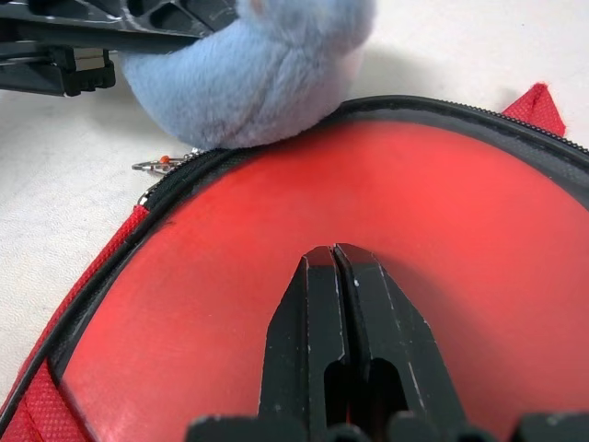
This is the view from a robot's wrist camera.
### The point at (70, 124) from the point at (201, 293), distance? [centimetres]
Around 11.6 cm.

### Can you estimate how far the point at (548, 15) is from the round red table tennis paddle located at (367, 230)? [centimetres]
Around 15.8 cm.

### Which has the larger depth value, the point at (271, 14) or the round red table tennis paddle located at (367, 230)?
The round red table tennis paddle located at (367, 230).

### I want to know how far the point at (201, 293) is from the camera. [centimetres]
Around 10.5 cm.

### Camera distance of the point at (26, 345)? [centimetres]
Around 12.0 cm.

